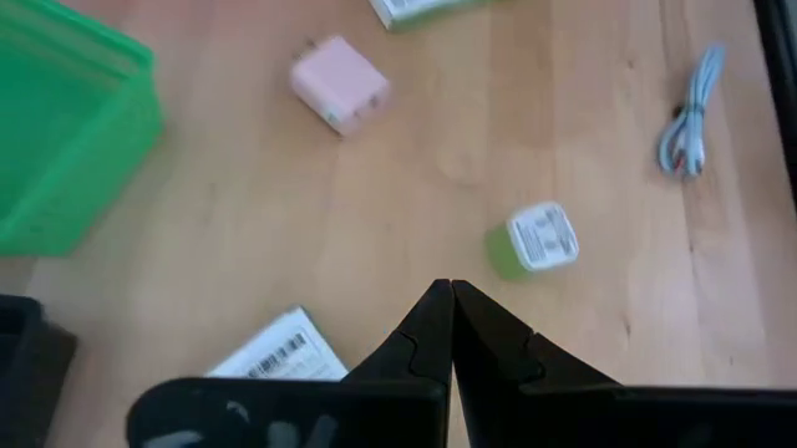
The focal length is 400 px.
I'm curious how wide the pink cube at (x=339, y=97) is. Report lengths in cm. 4.8cm
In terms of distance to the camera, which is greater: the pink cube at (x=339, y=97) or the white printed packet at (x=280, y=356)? the pink cube
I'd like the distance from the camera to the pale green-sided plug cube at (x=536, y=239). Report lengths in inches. 8.1in
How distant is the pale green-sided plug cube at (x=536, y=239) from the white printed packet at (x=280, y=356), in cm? 13.7cm
